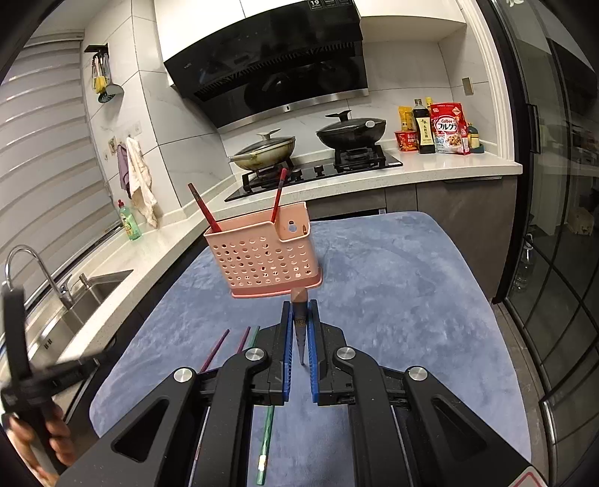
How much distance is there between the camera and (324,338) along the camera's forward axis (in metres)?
0.088

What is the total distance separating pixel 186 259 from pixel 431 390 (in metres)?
0.800

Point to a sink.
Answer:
(82, 296)

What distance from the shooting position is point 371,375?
0.203 ft

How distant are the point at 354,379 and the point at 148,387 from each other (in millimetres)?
405

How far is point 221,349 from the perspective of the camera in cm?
34.1

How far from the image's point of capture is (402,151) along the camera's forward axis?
3.407ft

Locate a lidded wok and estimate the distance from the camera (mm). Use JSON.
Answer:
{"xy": [264, 154], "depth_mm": 931}

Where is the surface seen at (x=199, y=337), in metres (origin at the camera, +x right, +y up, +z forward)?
(-0.185, -0.156, 0.374)

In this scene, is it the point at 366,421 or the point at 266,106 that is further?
the point at 266,106

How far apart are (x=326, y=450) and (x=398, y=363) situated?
0.139 m

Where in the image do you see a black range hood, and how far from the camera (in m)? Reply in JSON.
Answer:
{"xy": [270, 71], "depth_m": 0.876}

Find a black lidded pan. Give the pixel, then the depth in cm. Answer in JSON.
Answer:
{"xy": [352, 131], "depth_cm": 81.7}

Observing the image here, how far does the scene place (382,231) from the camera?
1.761ft

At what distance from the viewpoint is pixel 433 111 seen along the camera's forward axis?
81.9 cm

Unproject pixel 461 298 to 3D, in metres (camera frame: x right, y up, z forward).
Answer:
(0.255, -0.073, 0.301)

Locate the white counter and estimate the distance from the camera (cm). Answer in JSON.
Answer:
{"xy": [449, 165], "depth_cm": 69.3}

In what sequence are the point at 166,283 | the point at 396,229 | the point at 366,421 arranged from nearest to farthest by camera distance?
the point at 366,421 < the point at 396,229 < the point at 166,283

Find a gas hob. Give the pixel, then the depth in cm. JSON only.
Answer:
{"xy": [318, 173], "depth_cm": 90.9}

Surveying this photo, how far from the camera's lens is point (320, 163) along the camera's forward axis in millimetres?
1135

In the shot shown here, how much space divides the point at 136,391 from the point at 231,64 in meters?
1.190

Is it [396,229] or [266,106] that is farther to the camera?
[266,106]

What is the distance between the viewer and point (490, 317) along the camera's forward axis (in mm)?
250
